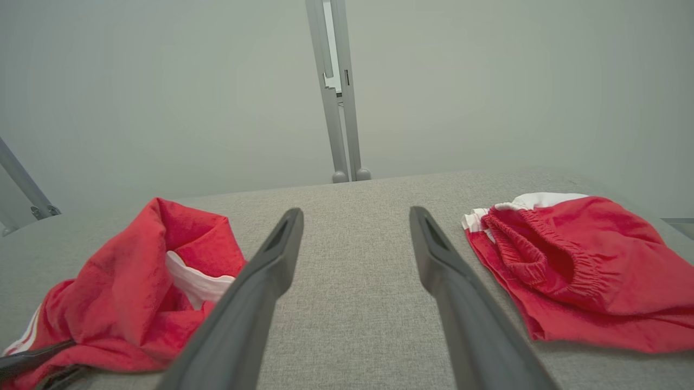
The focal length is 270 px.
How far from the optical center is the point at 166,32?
0.594m

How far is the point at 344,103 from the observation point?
673 mm

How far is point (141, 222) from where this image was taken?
0.207 metres

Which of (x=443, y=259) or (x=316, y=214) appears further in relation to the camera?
(x=316, y=214)

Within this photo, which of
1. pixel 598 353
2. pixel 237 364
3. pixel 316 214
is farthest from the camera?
pixel 316 214

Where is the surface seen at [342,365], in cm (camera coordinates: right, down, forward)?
(-0.2, 12.8, 19.6)

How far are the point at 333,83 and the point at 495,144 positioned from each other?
1.474 feet

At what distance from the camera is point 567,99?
0.622 meters

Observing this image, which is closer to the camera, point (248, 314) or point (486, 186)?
point (248, 314)

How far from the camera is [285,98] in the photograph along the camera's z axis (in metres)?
0.665

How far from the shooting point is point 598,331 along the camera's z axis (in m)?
0.177

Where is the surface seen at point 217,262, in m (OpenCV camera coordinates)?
(-0.115, 0.063, 0.238)

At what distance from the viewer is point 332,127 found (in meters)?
0.704

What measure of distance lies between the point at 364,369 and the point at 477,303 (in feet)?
0.531

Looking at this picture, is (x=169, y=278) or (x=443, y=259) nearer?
(x=443, y=259)

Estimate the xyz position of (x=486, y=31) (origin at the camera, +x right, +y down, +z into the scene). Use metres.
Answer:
(0.306, -0.352, 0.568)

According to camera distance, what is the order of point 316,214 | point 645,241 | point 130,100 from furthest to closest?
point 130,100 > point 316,214 > point 645,241

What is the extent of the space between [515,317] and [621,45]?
0.707 metres

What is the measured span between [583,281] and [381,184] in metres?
0.287

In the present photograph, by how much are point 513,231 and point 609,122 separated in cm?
68.1

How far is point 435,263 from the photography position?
0.266 ft

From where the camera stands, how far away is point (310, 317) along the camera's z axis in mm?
231

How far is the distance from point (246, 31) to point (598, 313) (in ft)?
2.399
